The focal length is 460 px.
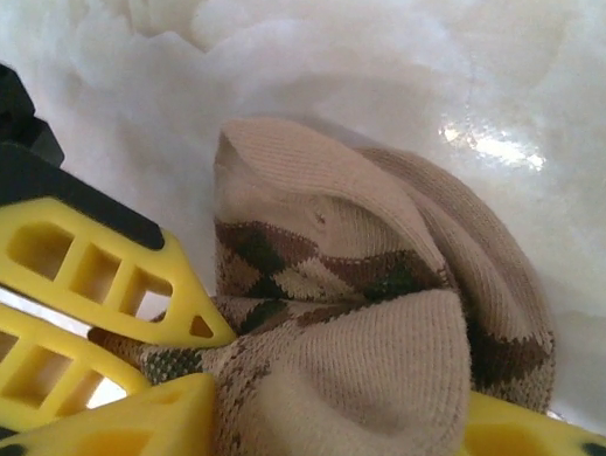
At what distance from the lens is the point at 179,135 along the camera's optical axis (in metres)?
0.150

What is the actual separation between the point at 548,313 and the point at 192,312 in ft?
0.257

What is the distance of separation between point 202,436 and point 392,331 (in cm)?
3.8

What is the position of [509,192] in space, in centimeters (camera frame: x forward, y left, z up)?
(10.0, -4.5, 0.8)

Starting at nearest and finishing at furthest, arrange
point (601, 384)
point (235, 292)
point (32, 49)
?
point (601, 384)
point (235, 292)
point (32, 49)

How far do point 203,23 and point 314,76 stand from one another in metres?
0.043

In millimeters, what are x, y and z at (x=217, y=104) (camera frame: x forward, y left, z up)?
(140, 26, 38)

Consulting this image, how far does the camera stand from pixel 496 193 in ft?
0.333

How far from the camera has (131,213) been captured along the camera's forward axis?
0.103 meters

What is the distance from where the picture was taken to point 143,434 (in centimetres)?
7.0

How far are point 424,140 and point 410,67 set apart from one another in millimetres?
18

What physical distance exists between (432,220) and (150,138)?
0.104 m

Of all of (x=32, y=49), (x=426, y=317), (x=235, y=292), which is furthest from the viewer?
(x=32, y=49)

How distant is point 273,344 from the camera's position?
0.093 meters

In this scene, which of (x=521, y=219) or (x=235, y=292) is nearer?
(x=521, y=219)

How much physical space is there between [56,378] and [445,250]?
0.278 ft

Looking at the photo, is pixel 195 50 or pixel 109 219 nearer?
pixel 109 219

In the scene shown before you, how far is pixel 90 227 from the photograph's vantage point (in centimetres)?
9.8

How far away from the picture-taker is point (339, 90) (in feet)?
0.387

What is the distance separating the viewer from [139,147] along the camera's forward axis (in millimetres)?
161

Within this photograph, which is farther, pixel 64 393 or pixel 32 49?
pixel 32 49

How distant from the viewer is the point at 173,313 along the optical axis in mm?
105

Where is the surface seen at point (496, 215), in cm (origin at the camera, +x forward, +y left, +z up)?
(10.2, -4.3, 0.3)
